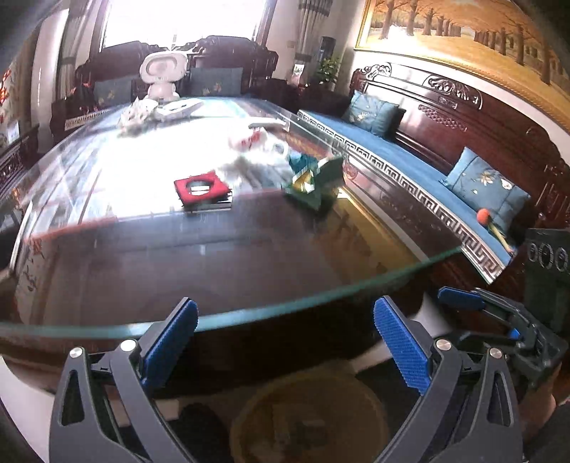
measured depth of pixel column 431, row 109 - 42 inches
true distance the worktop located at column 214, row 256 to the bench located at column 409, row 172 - 40 inches
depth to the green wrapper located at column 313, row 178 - 11 inches
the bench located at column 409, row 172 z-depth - 35 inches
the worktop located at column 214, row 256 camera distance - 8 inches
